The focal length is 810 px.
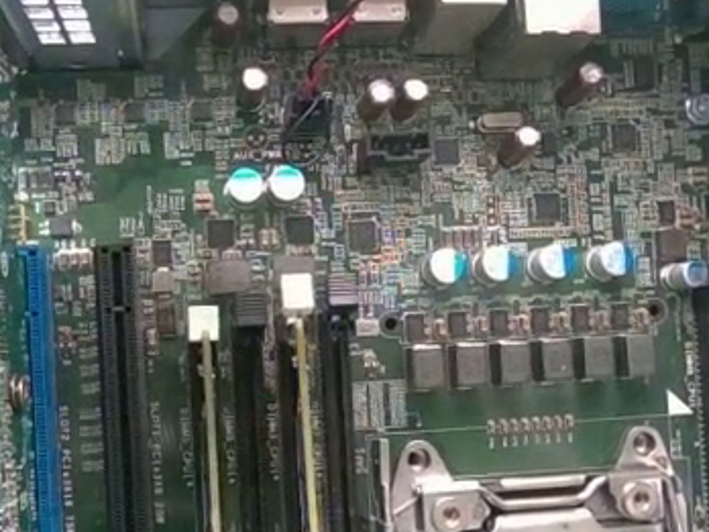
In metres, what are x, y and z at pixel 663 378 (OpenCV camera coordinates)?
(0.075, 0.028, 0.205)

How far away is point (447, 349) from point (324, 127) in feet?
0.195

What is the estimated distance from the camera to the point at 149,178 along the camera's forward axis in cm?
18.7

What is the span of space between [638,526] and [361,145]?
0.364 feet

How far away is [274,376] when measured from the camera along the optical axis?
184 millimetres

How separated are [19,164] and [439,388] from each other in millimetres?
111

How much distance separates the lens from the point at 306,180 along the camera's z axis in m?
0.194

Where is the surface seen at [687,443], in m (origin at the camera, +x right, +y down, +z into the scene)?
(0.082, 0.044, 0.204)

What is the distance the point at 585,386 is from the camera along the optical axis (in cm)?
20.1

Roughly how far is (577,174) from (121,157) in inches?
4.35

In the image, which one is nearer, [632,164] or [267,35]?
[267,35]

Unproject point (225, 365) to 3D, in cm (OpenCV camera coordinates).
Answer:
(-3.0, 2.3, 18.2)

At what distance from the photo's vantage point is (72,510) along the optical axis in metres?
0.174

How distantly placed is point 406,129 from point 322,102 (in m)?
0.026

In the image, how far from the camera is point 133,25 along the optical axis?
17.1 centimetres

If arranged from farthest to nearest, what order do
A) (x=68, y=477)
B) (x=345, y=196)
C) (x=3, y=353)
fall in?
1. (x=345, y=196)
2. (x=68, y=477)
3. (x=3, y=353)

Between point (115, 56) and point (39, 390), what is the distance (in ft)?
0.254

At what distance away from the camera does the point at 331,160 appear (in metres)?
0.196

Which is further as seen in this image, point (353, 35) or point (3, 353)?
point (353, 35)

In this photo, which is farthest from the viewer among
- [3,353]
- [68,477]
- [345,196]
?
[345,196]

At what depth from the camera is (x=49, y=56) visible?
0.179m

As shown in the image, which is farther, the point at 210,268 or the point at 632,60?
the point at 632,60

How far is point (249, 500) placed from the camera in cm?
17.9
